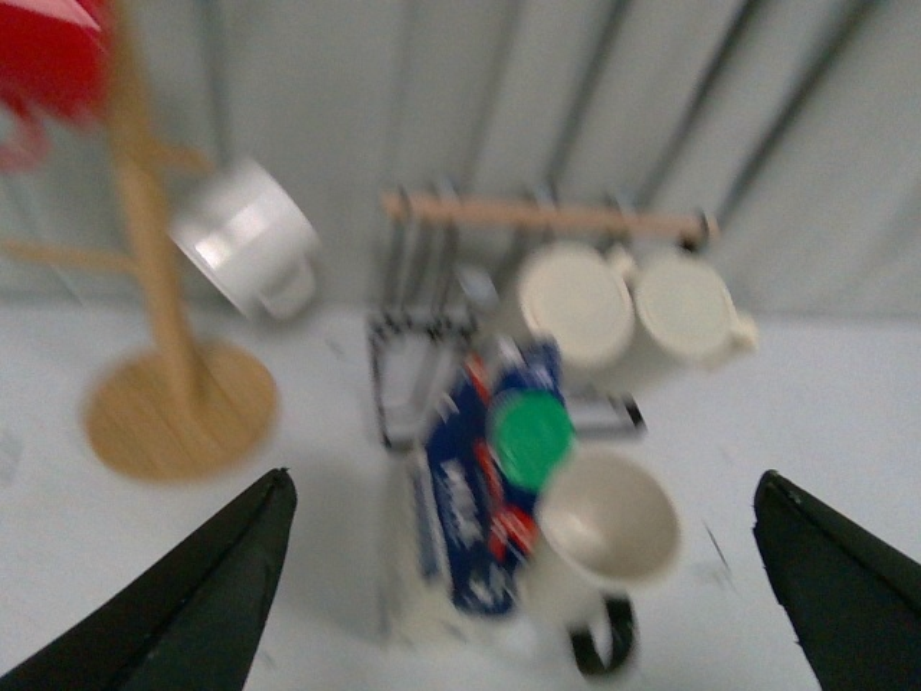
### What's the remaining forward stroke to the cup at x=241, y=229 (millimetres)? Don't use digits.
two hundred forty millimetres

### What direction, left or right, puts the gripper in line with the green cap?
right

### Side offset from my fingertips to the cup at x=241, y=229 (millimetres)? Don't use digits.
one hundred thirty-three millimetres left

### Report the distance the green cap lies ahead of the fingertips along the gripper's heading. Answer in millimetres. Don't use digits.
ninety-five millimetres

